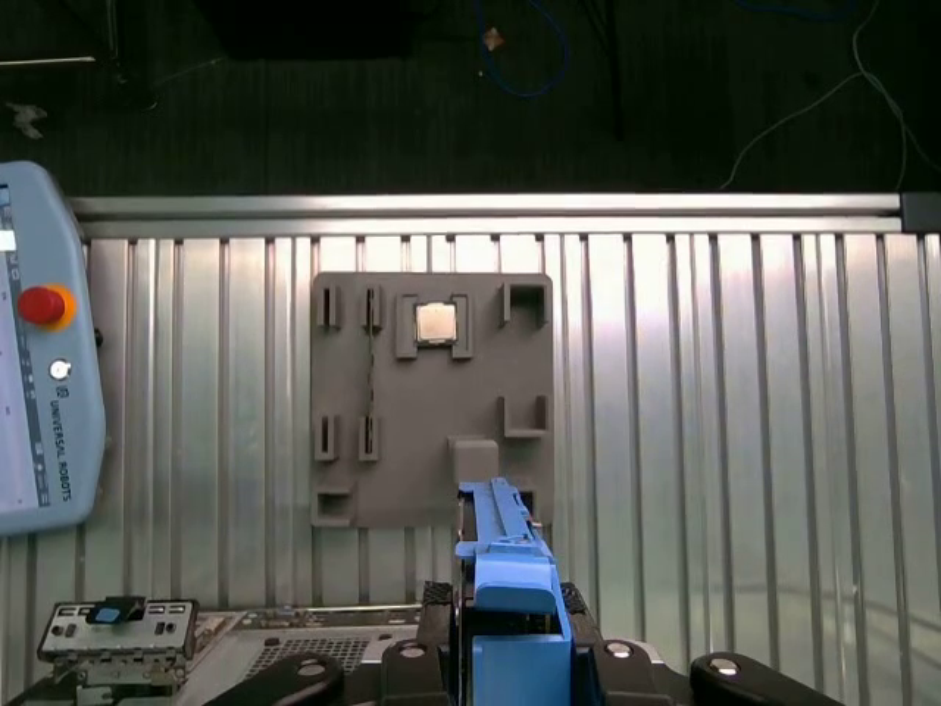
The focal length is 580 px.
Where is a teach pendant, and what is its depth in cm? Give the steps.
Pixel: (44, 383)
Opposite edges: (53, 183), (53, 528)
Span in the image = 528 - 183 = 345 px
True span: about 27.7 cm
Depth = focal length * true span / span in the image = 580 * 27.7 / 345 = 46.6 cm
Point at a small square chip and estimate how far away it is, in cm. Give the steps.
Pixel: (434, 322)
Opposite edges: (436, 303), (436, 344)
Span in the image = 344 - 303 = 41 px
True span: about 3.5 cm
Depth = focal length * true span / span in the image = 580 * 3.5 / 41 = 49.5 cm
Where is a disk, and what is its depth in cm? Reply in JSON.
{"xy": [507, 575], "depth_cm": 12.2}
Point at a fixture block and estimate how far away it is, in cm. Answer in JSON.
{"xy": [428, 427], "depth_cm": 49.6}
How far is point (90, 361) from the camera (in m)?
0.459
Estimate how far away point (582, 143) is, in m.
1.379
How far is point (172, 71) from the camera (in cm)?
133.9
